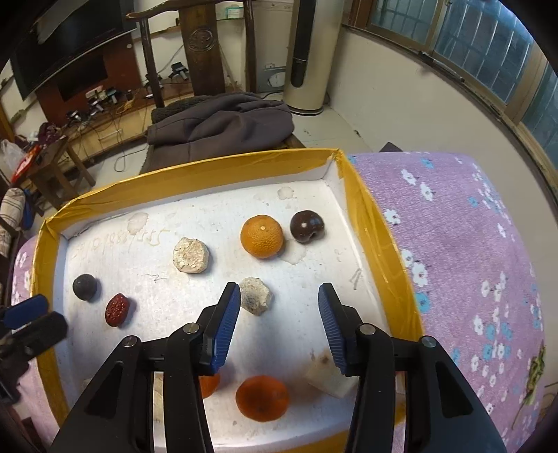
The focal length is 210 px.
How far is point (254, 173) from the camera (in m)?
0.183
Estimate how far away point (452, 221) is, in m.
0.212
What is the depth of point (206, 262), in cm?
15.6
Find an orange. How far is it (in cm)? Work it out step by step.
Location: (262, 233)
Edge pixels: (252, 217), (271, 255)
Span in the image = √((271 − 252)² + (255 − 217)²) = 42 px
Physical span ≈ 3.1 cm
Distance from the camera = focal length × physical span / span in the image = 210 × 3.1 / 42 = 15.5 cm
